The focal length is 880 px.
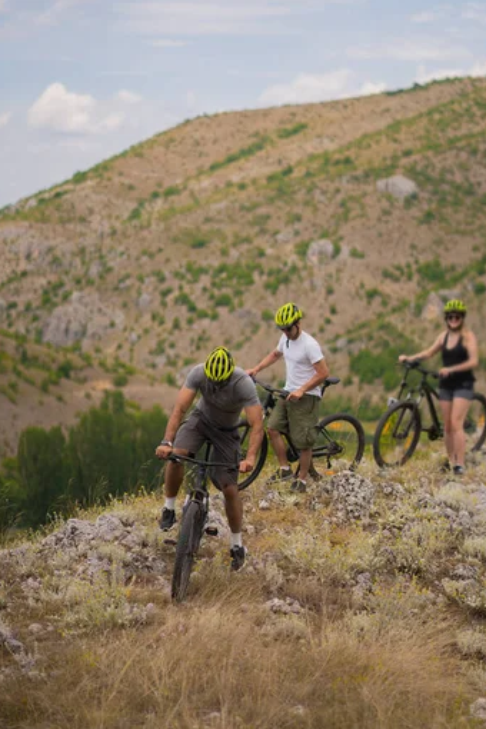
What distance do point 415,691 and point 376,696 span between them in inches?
12.2

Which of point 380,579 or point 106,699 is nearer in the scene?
point 106,699

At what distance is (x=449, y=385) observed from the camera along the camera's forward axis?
10.2 metres

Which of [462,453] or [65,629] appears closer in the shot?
[65,629]

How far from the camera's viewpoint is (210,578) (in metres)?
6.70

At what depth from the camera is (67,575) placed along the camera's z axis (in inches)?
265

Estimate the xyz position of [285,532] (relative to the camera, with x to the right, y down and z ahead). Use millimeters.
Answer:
(385, 1532, 7980)

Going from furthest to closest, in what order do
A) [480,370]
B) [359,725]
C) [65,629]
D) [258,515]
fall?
1. [480,370]
2. [258,515]
3. [65,629]
4. [359,725]

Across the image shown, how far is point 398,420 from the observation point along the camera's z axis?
34.4 feet

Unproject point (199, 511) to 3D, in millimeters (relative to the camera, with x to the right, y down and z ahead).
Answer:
(-324, 1091, 6524)

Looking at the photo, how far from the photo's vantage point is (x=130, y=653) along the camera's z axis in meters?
5.32

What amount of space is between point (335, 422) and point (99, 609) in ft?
13.8

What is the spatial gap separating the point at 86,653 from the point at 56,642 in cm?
44

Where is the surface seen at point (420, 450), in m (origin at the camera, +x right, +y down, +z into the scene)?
(2.63, 1.28, 12.89)

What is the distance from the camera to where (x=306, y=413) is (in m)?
8.83

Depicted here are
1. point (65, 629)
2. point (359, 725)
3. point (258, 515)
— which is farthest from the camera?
point (258, 515)

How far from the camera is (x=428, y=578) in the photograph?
285 inches

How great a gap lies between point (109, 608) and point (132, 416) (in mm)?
54676

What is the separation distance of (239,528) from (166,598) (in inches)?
33.4

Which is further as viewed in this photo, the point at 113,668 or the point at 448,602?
the point at 448,602

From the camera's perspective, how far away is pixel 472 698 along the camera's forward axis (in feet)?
17.0

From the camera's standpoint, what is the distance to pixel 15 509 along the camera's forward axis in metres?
36.2

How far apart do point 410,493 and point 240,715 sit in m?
4.75
